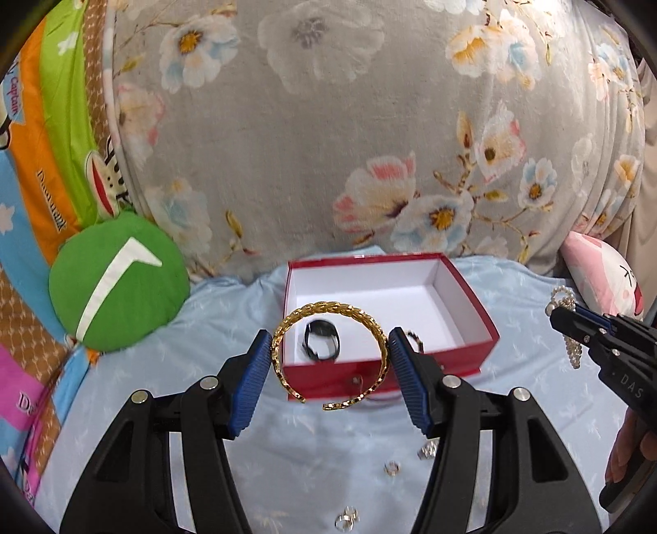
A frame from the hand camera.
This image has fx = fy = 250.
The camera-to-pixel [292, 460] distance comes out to 25.2 cm.
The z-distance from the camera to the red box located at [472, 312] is 39.3 cm.
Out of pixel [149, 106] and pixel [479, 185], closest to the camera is pixel [149, 106].
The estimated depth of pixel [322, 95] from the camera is 36.8 cm.
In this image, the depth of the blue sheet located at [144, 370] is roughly 35.4 cm.
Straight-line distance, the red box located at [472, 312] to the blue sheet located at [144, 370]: 61.5 cm.
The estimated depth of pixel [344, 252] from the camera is 56.4 cm.
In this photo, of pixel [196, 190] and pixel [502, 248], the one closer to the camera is pixel [196, 190].
